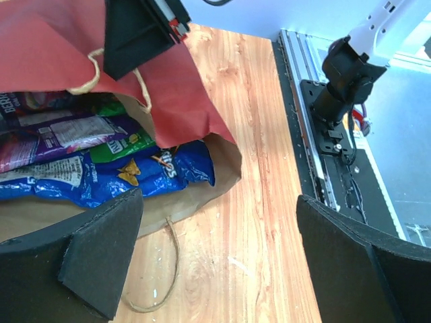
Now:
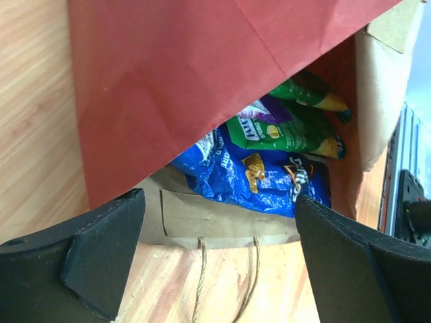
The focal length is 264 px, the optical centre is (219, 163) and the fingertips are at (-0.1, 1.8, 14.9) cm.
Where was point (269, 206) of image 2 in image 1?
[153, 189]
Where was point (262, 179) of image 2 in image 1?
[139, 173]
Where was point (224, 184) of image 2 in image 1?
[104, 191]
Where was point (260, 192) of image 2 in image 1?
[141, 183]
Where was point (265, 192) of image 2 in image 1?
[145, 181]
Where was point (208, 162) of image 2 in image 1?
[84, 185]
